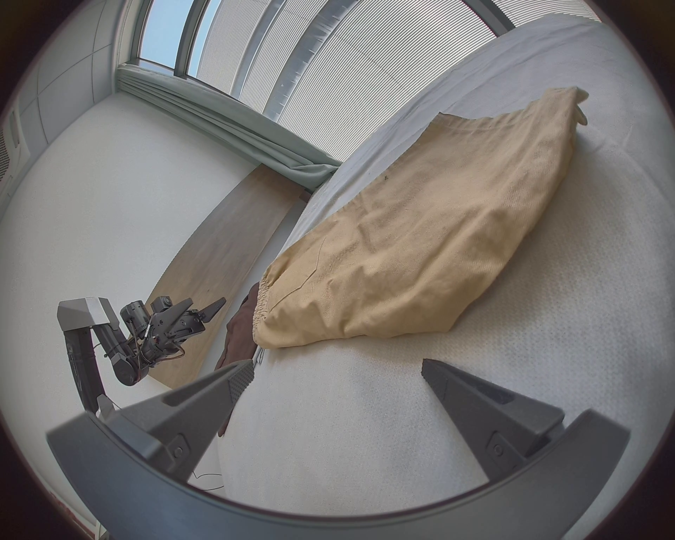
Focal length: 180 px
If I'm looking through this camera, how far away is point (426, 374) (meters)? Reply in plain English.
The camera is separated from point (426, 374) by 0.085 metres.
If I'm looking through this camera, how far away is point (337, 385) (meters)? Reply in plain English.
The camera is separated from point (337, 385) by 0.141 metres.
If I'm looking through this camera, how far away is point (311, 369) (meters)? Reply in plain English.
The camera is separated from point (311, 369) by 0.184 metres.
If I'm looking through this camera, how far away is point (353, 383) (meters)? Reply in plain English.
The camera is separated from point (353, 383) by 0.129 metres.
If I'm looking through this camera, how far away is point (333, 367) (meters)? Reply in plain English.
The camera is separated from point (333, 367) by 0.158 metres.
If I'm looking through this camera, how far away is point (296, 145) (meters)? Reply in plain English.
The camera is separated from point (296, 145) by 1.031 metres.
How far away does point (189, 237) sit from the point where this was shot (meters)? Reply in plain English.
The estimated depth of point (189, 237) from the camera is 0.826 metres.
